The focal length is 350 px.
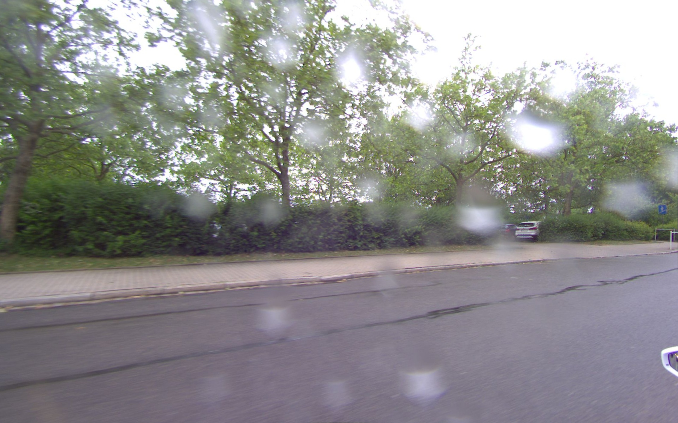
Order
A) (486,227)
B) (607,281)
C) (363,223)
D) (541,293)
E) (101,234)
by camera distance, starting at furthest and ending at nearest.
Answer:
1. (486,227)
2. (363,223)
3. (101,234)
4. (607,281)
5. (541,293)

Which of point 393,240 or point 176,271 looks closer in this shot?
point 176,271

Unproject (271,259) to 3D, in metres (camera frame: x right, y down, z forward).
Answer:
(-2.42, 1.50, 12.04)

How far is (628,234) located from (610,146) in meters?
8.49

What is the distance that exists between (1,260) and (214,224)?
5943mm

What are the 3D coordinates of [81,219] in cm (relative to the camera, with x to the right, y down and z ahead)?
(-821, 18, 1098)

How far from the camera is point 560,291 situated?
7514 millimetres

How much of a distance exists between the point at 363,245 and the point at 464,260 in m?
4.51

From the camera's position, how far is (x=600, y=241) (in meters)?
22.8

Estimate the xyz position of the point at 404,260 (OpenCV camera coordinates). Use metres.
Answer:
(2.27, 1.63, 12.58)

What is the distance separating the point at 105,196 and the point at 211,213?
10.8ft

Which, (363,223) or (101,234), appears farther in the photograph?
(363,223)

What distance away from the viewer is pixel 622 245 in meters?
20.4

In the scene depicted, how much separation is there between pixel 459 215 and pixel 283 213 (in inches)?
373

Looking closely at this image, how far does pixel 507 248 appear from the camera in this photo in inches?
689

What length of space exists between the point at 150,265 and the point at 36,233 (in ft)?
14.6

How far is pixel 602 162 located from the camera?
912 inches

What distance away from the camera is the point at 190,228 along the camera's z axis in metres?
12.3

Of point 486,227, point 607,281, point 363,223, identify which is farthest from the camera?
point 486,227

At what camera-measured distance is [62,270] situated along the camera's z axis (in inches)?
357

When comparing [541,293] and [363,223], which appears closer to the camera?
[541,293]

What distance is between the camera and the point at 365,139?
19.0m

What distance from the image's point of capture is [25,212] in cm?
1089
